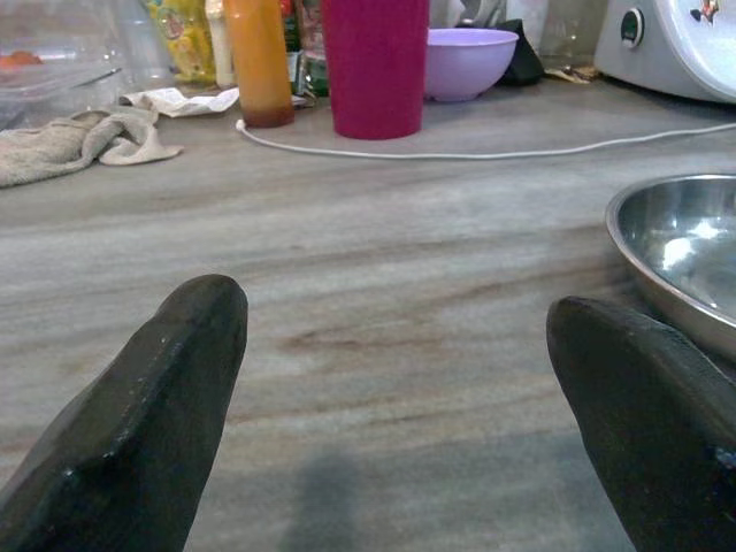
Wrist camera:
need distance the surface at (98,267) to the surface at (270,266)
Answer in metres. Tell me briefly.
distance from the surface at (98,267) to the surface at (270,266) is roughly 0.093 metres
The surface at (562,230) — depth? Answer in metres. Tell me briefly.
The distance between the lens and the surface at (562,230) is 0.263 metres.
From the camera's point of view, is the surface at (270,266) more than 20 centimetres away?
yes
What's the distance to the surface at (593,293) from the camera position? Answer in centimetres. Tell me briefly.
The surface at (593,293) has a depth from the camera of 21.3 centimetres.
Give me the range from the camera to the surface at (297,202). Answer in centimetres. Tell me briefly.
The camera sees the surface at (297,202) at a depth of 30.5 centimetres.
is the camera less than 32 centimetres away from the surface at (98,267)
yes
